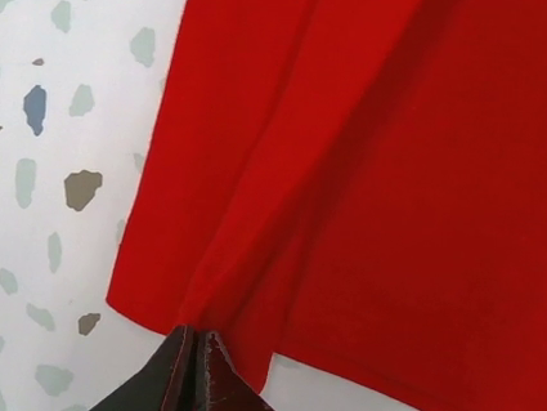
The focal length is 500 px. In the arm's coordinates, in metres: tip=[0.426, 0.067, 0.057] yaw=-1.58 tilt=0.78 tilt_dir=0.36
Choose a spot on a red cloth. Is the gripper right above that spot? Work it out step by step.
Red cloth: at (384, 199)
Where the gripper would land: (223, 319)
Error right in the picture ~ 0.050 m
Error up in the picture ~ 0.040 m
Picture right, in the arm's axes = (cos(yaw), sin(yaw)) = (cos(-1.58), sin(-1.58)) = (-0.009, -1.000)
Picture up, in the arm's axes = (-sin(yaw), cos(yaw)) = (1.000, -0.009)
Move = error right * picture right + error up * picture up = 0.050 * (-0.009, -1.000) + 0.040 * (1.000, -0.009) = (0.040, -0.050) m
Goal = tip + move = (0.426, 0.067) + (0.040, -0.050) = (0.466, 0.017) m
Distance to move = sqrt(0.040**2 + (-0.050)**2) = 0.064 m
Lined up (within 0.02 m)? 0.064 >= 0.02, so no
